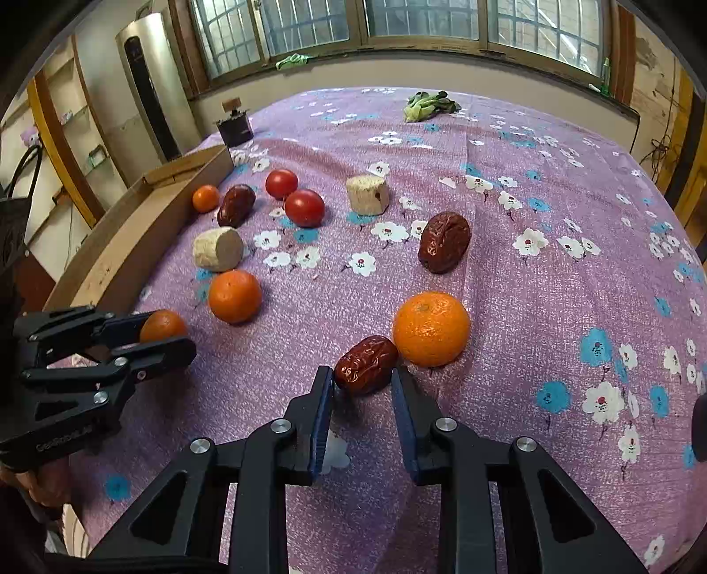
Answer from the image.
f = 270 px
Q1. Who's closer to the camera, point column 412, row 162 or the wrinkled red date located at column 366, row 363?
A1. wrinkled red date located at column 366, row 363

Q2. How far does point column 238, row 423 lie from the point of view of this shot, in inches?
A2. 4.8

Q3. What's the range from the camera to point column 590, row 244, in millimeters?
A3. 163

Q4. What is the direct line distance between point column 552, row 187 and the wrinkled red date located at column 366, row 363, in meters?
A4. 0.267

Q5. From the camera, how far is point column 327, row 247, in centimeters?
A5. 18.8

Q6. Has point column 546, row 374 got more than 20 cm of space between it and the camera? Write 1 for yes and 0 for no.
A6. 0

